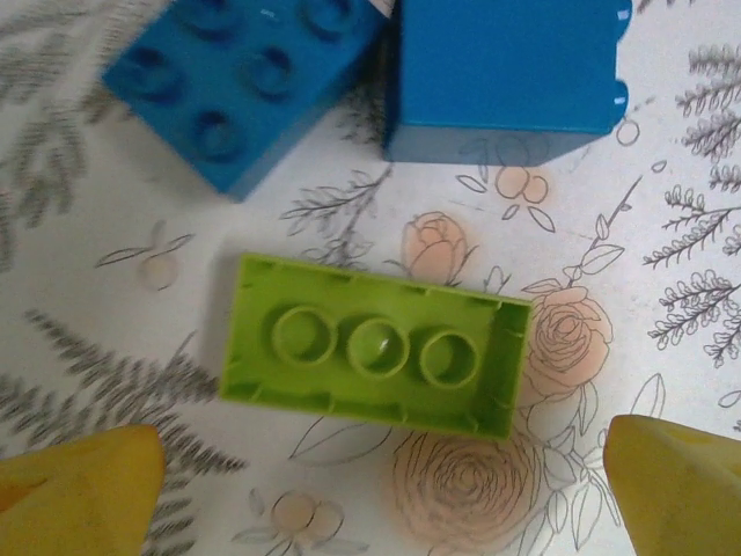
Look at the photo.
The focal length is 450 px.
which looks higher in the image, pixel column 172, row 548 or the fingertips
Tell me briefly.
In the image, the fingertips appear higher than pixel column 172, row 548.
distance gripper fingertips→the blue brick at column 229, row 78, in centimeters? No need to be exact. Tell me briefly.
The blue brick at column 229, row 78 is 8 cm away.
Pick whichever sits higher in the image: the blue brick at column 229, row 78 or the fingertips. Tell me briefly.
The blue brick at column 229, row 78 is higher in the image.
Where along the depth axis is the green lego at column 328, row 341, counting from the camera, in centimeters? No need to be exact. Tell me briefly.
Estimated at 10 cm.
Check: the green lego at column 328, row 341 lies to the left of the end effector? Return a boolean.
True
